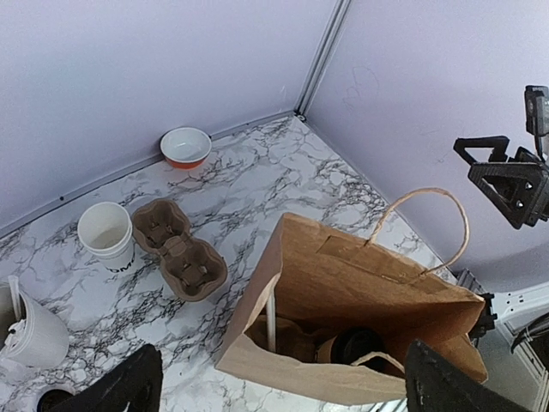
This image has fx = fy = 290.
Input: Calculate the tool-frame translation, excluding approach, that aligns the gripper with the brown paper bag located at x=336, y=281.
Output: right 6.8cm and down 13.5cm
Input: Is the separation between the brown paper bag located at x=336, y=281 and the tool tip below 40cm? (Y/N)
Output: Y
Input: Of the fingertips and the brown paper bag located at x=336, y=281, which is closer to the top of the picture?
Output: the brown paper bag located at x=336, y=281
